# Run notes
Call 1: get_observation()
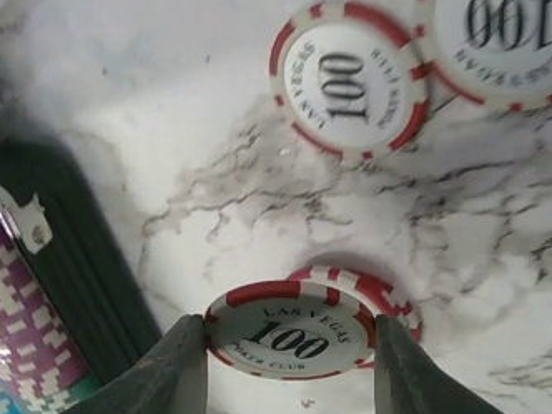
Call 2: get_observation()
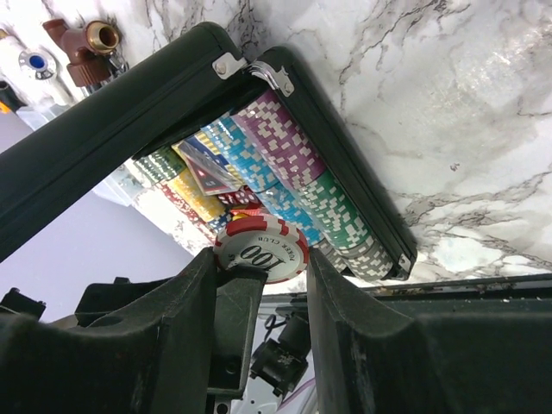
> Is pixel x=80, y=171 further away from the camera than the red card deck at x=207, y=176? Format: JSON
{"value": false}
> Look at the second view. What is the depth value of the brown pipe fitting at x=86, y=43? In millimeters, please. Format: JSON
{"value_mm": 297}
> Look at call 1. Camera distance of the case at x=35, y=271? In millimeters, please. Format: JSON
{"value_mm": 209}
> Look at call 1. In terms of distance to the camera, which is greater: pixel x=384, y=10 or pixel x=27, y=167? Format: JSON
{"value": "pixel x=27, y=167"}
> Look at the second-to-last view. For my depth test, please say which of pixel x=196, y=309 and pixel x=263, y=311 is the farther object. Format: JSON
{"value": "pixel x=196, y=309"}
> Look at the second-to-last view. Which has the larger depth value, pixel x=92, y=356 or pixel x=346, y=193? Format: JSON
{"value": "pixel x=92, y=356"}
